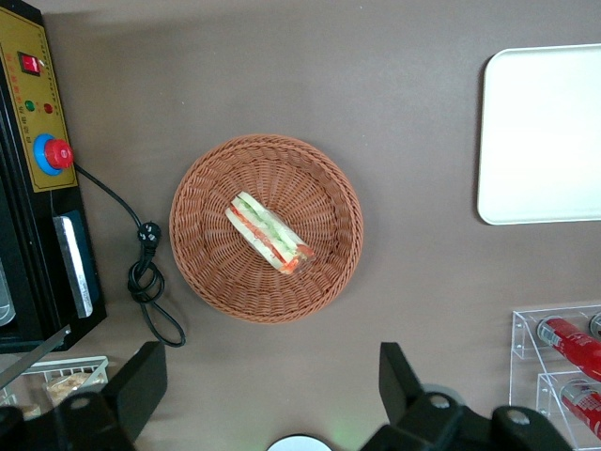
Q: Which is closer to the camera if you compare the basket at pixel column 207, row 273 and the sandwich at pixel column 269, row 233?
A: the sandwich
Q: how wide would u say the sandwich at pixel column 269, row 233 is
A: 5.2 centimeters
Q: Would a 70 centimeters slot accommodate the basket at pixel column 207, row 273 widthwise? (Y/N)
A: Y
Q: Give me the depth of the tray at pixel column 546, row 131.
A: 56.4 centimeters
